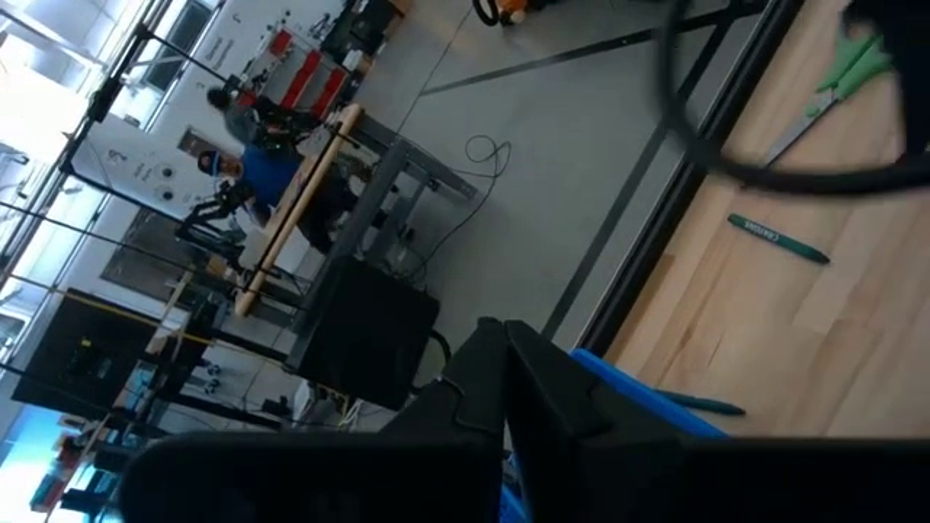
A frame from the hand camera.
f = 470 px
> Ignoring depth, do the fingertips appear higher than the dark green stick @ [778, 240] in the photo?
No
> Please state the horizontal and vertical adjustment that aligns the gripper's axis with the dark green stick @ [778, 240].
Right 22.7 cm and down 4.8 cm
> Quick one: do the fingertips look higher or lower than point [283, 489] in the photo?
Higher
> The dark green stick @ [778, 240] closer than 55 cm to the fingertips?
Yes
